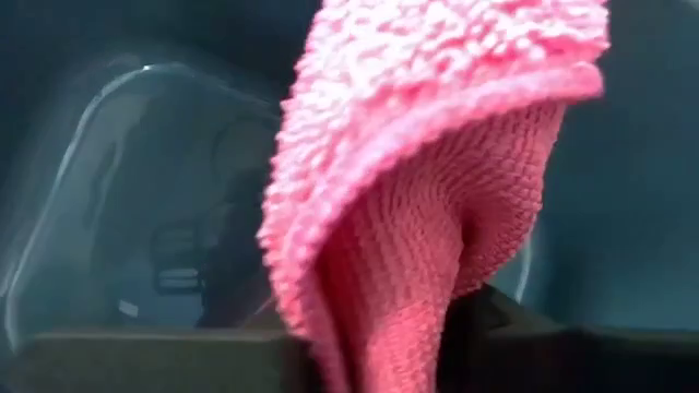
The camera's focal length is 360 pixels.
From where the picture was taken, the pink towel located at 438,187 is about 6 cm away.
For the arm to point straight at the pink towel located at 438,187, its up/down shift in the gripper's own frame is 4 cm up.
